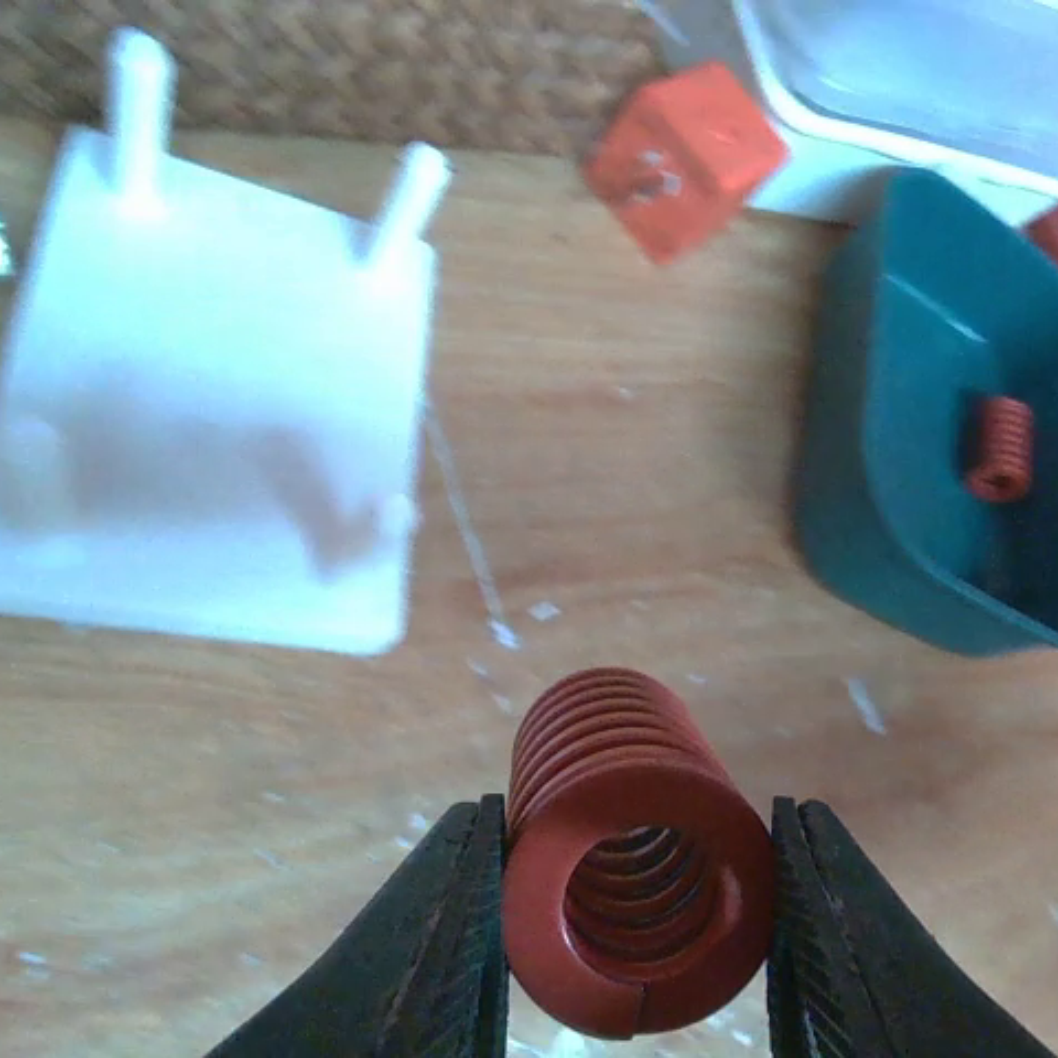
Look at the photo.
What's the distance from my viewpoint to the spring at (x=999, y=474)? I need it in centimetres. 47.3cm
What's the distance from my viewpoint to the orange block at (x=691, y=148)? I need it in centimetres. 36.6cm
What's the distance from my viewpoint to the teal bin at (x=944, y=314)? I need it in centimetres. 51.6cm
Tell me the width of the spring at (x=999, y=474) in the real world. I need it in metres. 0.030m
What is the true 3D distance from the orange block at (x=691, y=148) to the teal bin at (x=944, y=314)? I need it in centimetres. 22.4cm
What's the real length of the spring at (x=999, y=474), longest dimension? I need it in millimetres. 59mm
